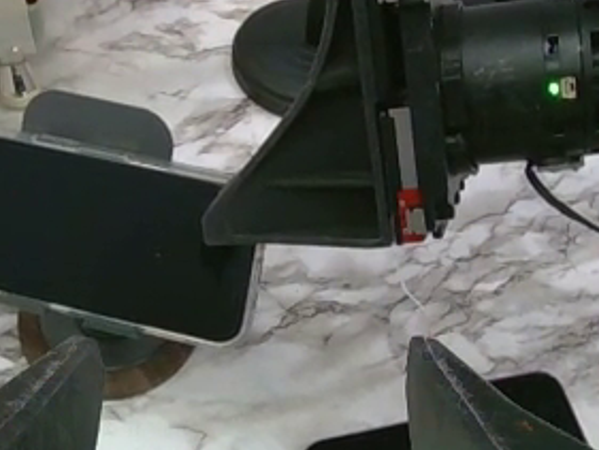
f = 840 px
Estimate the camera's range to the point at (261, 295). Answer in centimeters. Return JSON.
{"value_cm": 45.8}
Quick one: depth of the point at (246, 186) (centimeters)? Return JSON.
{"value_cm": 32.9}
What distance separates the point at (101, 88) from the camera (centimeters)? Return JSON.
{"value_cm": 54.3}
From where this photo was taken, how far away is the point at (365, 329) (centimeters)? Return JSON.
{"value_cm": 45.1}
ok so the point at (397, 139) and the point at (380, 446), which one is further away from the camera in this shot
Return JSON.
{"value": "point at (380, 446)"}
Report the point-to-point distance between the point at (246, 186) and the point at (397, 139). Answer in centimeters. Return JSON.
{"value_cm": 6.8}
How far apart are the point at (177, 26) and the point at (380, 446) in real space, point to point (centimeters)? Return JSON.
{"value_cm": 33.2}
